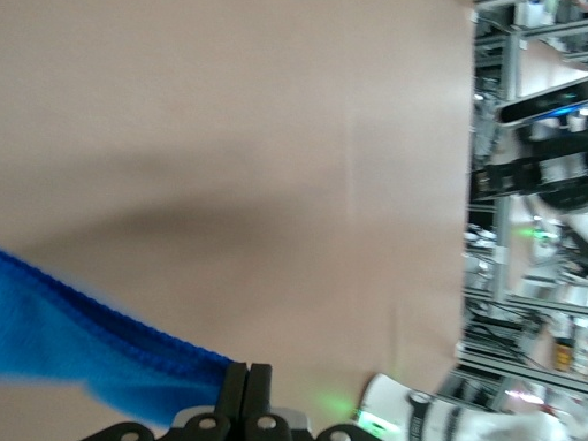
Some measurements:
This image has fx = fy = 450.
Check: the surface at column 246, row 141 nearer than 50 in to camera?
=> yep
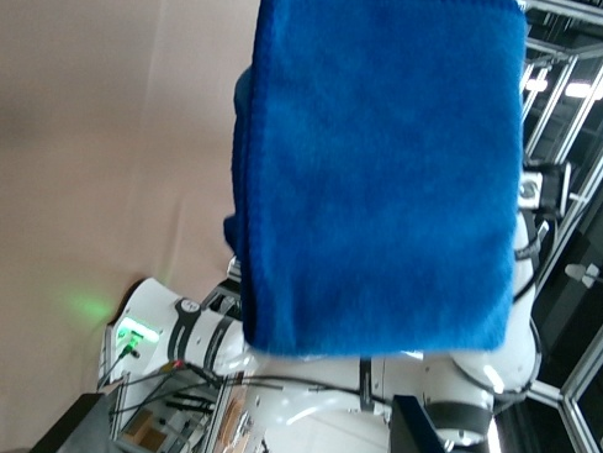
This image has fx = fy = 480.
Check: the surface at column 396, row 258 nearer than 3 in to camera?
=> nope
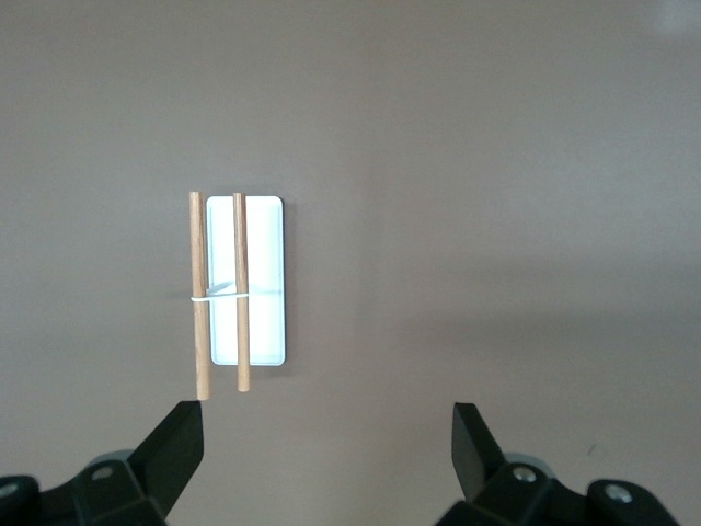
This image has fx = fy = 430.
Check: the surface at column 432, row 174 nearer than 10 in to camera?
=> nope
